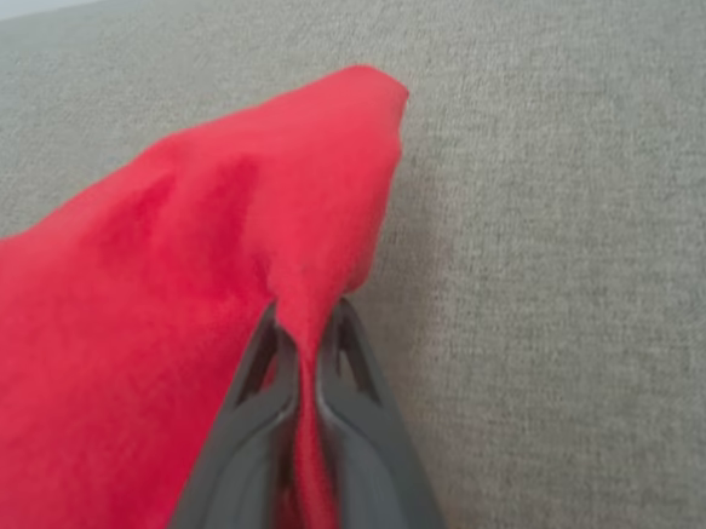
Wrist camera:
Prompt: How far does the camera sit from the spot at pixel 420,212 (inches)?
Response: 6.6 inches

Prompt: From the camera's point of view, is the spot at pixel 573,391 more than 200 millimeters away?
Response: no

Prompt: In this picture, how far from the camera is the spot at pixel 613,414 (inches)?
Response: 4.8 inches

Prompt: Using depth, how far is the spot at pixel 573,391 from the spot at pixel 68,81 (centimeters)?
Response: 27.0 centimeters

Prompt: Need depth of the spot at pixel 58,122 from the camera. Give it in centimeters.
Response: 26.0 centimeters

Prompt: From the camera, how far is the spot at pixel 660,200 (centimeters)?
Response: 15.1 centimeters

